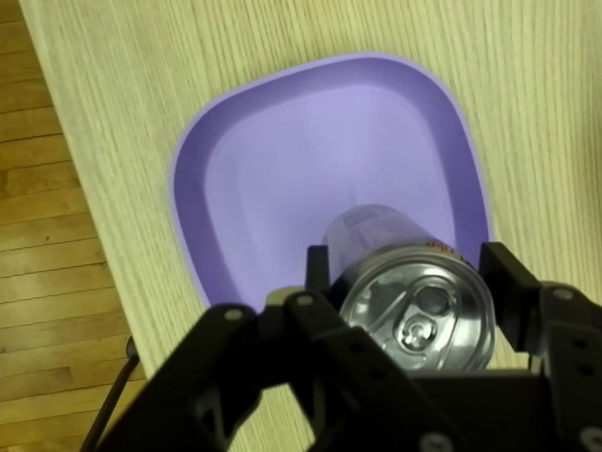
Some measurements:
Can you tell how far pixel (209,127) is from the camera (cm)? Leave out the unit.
28.7
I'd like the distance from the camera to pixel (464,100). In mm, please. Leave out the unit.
296
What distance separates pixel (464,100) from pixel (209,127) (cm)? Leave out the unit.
16.5
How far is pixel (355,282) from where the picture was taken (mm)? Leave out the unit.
143
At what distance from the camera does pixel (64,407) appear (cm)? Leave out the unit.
117.1
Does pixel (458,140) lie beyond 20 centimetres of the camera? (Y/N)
Y
